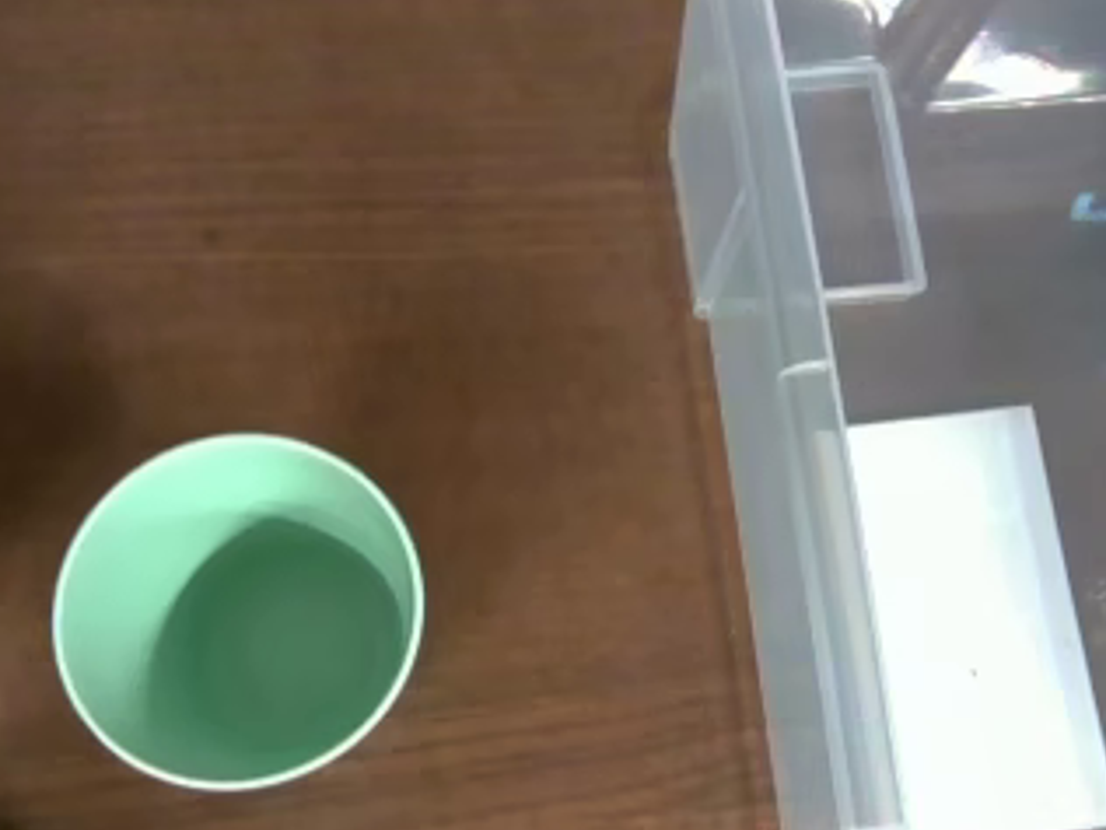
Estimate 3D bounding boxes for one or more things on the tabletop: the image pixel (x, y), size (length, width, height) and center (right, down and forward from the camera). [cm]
- green plastic cup: [239, 611]; [7.8, 7.0, 7.9]; [-7.3, 5.4, 28.1] cm

